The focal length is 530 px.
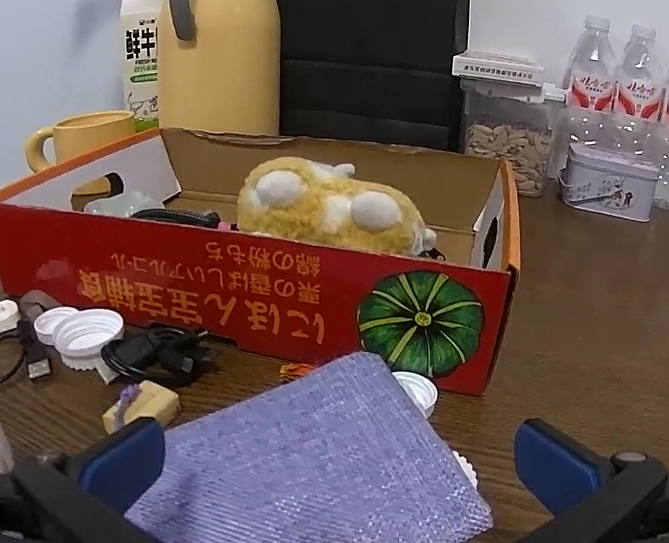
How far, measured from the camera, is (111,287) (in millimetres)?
291

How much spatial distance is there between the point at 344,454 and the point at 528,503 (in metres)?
0.082

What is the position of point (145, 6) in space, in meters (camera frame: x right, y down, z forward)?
(-0.245, -0.346, 0.608)

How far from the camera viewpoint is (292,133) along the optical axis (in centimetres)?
66.8

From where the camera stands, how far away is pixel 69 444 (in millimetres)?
213

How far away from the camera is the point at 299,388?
0.215 metres

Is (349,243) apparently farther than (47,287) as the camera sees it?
No

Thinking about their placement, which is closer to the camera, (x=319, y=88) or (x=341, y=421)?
(x=341, y=421)

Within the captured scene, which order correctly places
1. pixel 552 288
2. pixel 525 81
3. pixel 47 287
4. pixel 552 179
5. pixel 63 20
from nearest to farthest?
pixel 47 287 < pixel 552 288 < pixel 525 81 < pixel 552 179 < pixel 63 20

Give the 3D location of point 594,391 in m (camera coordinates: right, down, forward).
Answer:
(0.142, 0.064, 0.263)

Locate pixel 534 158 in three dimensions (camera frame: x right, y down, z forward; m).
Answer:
(0.220, -0.126, 0.555)

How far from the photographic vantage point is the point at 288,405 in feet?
0.679

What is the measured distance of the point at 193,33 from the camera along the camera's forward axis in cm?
49.1

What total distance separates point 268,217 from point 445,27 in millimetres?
395

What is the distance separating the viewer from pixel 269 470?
18.1 cm

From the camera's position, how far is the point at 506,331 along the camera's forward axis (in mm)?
316

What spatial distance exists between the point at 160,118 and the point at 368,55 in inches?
9.79

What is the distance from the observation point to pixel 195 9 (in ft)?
1.594

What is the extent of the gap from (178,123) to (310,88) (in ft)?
0.581

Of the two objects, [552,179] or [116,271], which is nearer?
[116,271]

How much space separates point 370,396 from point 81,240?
0.615 feet

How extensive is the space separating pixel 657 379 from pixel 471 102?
1.272 ft

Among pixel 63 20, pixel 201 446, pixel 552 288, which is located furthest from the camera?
pixel 63 20
